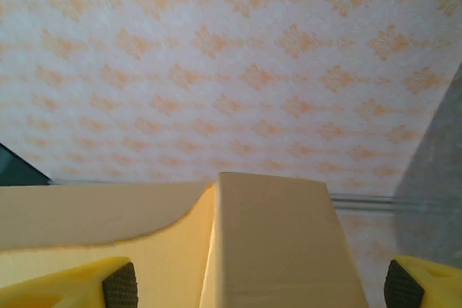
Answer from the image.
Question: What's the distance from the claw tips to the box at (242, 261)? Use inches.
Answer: My estimate: 0.2 in.

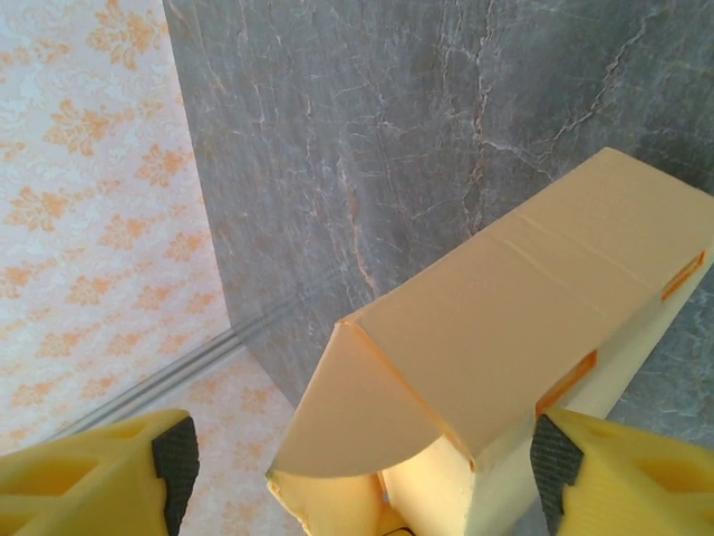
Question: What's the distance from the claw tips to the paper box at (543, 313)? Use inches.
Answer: My estimate: 2.0 in.

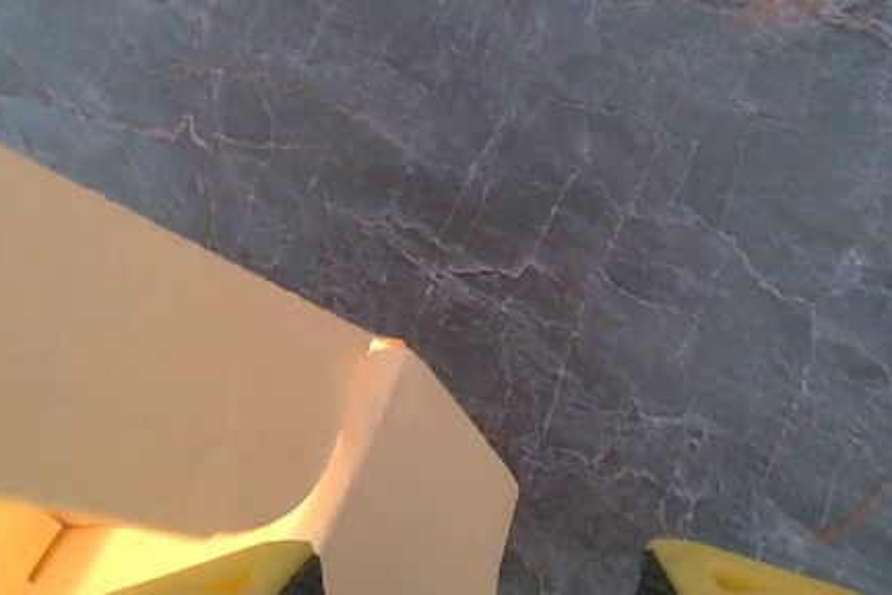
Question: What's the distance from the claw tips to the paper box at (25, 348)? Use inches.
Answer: My estimate: 2.1 in.

